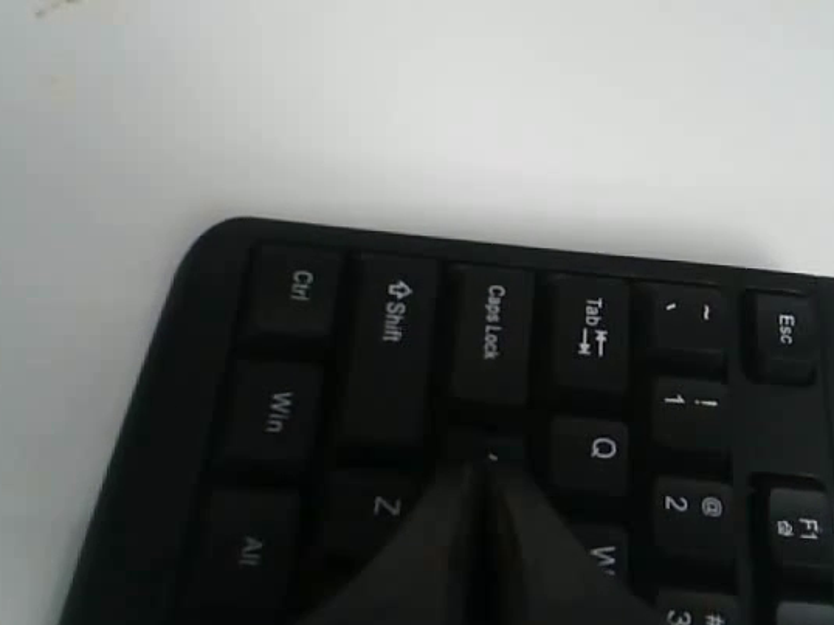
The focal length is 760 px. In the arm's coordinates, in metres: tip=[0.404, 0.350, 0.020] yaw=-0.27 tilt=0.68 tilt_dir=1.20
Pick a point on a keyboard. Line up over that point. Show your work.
Keyboard: at (687, 407)
Spot straight below the gripper: (465, 562)
Error right in the image: about 0.039 m
Error up in the image: about 0.027 m
Image right, in the arm's axes = (cos(yaw), sin(yaw)) = (cos(-0.27), sin(-0.27)) = (0.964, -0.267)
Image up, in the arm's axes = (-sin(yaw), cos(yaw)) = (0.267, 0.964)
Move = error right * image right + error up * image up = 0.039 * (0.964, -0.267) + 0.027 * (0.267, 0.964) = (0.045, 0.016) m
Goal = tip + move = (0.404, 0.350) + (0.045, 0.016) = (0.449, 0.366) m
Distance to move = sqrt(0.045^2 + 0.016^2) = 0.048 m
Lined up before moving (within 0.02 m)? 0.048 >= 0.02, so no
